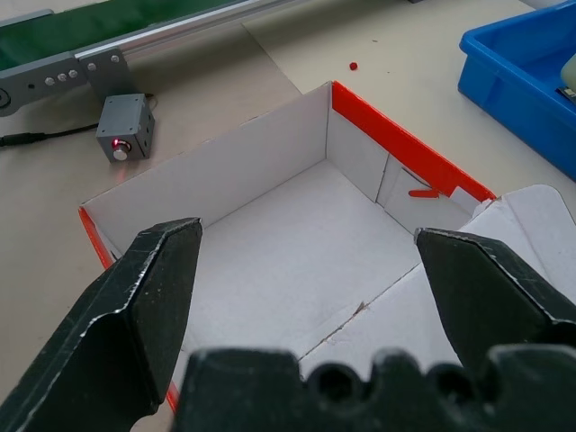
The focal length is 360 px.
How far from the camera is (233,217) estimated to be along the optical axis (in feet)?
0.97

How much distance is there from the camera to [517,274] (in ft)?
0.22

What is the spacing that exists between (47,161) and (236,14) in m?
0.24

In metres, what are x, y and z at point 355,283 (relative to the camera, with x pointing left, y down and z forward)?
(-0.050, 0.050, 0.258)

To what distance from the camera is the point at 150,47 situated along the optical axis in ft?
1.17

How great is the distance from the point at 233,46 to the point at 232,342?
36.9 centimetres

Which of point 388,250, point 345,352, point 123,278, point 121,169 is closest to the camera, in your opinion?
point 123,278

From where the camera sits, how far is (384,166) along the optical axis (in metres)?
0.26

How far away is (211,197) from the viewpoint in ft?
0.89

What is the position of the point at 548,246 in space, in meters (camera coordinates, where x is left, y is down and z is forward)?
(-0.131, 0.016, 0.177)

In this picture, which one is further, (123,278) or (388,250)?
(388,250)

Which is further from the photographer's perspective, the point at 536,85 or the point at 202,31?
the point at 202,31

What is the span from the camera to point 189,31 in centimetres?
36.8

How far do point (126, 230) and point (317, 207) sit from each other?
14.8cm

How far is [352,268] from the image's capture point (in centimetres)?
26.5

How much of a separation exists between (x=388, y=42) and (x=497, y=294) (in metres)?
0.46

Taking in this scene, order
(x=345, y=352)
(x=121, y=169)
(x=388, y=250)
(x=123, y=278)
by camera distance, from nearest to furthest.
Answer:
(x=123, y=278) < (x=345, y=352) < (x=388, y=250) < (x=121, y=169)

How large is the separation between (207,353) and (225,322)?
20.5 centimetres

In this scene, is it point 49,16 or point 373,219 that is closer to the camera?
point 373,219

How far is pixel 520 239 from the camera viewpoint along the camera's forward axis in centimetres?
18.0

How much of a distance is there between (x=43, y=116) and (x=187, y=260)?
37.8 cm

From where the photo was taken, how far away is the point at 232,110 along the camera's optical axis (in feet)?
1.25

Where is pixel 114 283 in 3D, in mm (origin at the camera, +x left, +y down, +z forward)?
(30, 12, 62)
